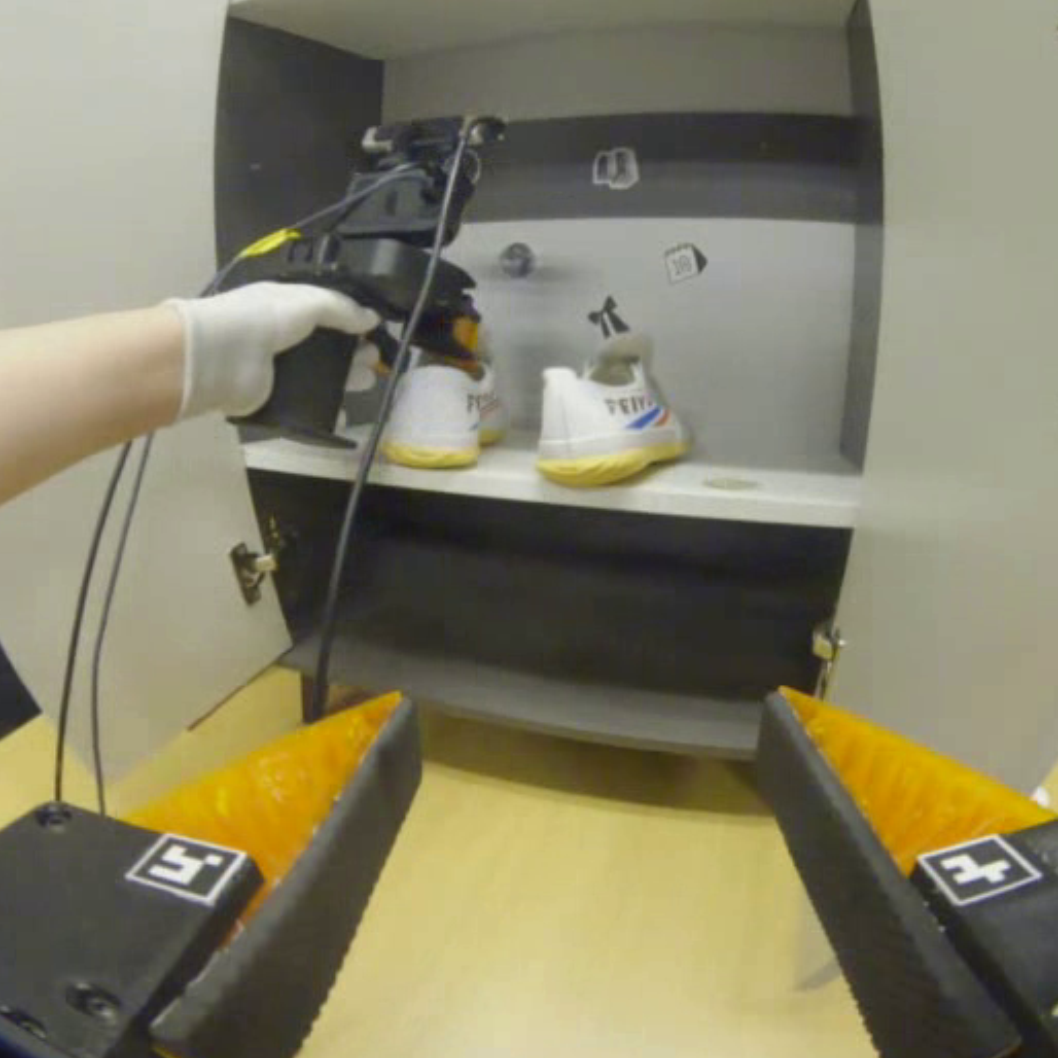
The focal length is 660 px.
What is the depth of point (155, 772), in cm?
47.2
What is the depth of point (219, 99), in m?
0.39
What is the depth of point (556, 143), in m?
0.59
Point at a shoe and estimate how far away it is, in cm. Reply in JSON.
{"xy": [608, 425], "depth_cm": 41.5}
